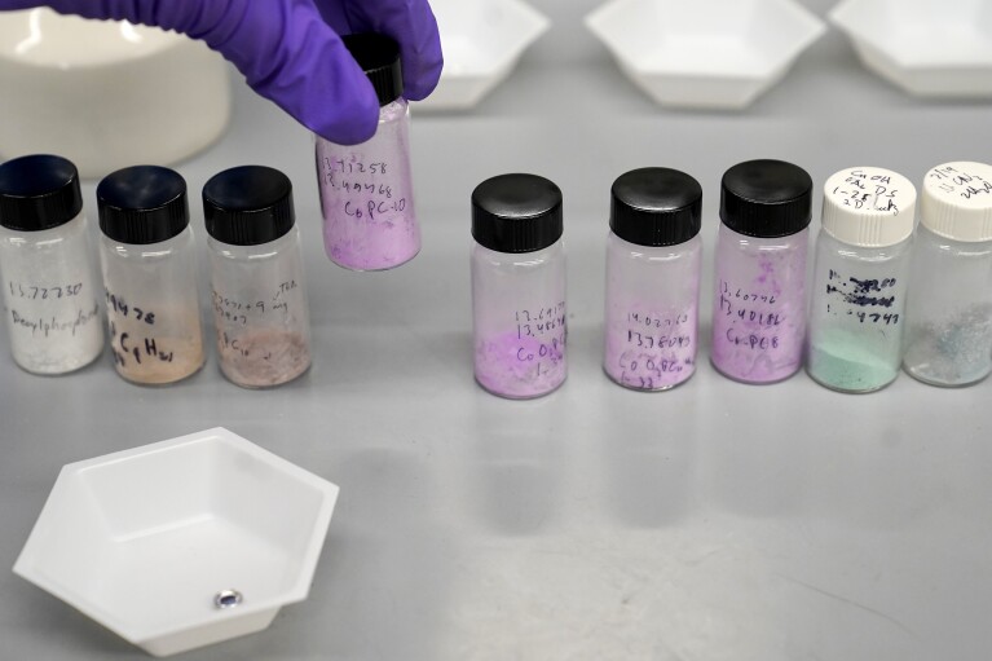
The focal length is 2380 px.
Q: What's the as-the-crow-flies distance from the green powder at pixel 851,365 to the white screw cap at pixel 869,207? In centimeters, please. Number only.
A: 5.0
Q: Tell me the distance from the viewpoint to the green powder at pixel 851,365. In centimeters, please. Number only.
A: 65.7
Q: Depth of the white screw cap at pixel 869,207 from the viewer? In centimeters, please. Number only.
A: 63.2
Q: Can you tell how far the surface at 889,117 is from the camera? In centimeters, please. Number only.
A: 77.5
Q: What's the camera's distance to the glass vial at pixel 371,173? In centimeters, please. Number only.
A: 63.2
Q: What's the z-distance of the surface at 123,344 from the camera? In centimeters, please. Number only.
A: 66.7
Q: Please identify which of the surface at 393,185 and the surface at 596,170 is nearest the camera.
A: surface at 393,185
